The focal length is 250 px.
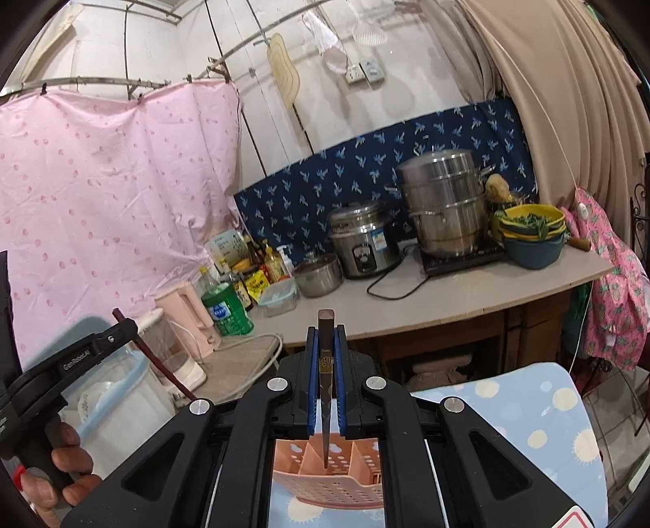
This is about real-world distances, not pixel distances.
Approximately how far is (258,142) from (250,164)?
13.2 centimetres

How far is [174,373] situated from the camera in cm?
56.1

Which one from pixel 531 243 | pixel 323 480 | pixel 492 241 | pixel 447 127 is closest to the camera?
pixel 323 480

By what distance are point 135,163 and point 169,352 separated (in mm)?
722

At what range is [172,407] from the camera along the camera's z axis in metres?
0.428

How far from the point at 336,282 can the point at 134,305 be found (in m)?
0.733

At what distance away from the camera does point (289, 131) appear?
1.119 metres

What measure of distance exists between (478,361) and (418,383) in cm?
30.2

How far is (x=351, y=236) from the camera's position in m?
0.871

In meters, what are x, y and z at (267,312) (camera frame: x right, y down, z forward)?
(-0.219, 0.146, 0.904)

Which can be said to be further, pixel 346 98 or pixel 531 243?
pixel 346 98

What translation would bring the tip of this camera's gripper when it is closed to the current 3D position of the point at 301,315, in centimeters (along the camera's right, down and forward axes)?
(-8.7, 10.7, 72.0)

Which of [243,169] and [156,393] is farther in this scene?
[243,169]

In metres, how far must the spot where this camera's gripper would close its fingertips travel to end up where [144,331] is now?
0.620

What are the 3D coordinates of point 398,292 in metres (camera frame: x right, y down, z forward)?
(0.222, 0.060, 0.755)

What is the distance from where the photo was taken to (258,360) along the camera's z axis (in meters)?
0.620

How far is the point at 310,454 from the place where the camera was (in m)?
0.273

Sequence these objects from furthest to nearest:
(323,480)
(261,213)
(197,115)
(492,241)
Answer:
(261,213) > (197,115) > (492,241) > (323,480)

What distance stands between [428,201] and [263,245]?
76.7cm

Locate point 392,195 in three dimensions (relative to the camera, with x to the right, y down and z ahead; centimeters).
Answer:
(28.4, -33.6, 103.2)

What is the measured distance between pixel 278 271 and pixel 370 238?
465 millimetres

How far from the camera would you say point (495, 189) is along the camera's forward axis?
688 mm

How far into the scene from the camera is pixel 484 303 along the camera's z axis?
0.540m

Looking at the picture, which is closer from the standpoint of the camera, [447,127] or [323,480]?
[323,480]

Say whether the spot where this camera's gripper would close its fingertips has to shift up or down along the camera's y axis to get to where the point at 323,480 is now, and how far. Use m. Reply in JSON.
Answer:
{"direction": "down", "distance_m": 0.195}

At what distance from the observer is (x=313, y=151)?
3.725 feet

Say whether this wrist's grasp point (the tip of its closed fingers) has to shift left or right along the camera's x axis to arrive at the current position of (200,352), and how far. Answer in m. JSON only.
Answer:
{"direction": "left", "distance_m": 0.395}
